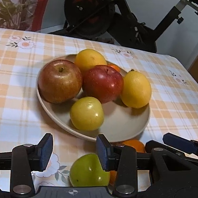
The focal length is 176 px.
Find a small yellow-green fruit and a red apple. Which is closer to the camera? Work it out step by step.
Small yellow-green fruit: pixel (87, 113), depth ≈ 22.3 cm
Red apple: pixel (103, 83), depth ≈ 25.2 cm
Comparison: 22.3 < 25.2
Closer: small yellow-green fruit
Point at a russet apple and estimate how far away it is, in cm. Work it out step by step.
Pixel: (60, 81)
Edge pixels: (38, 86), (81, 74)
Apparent size = √((81 - 38)² + (86 - 74)²) = 45 px
Actual size ≈ 6.4 cm
Distance = focal length × actual size / apparent size = 176 × 6.4 / 45 = 25.0 cm
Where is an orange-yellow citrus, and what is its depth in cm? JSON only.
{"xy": [90, 60], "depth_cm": 29.2}
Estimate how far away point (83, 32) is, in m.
1.405
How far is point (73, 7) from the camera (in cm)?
133.1
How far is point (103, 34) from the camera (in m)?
1.464
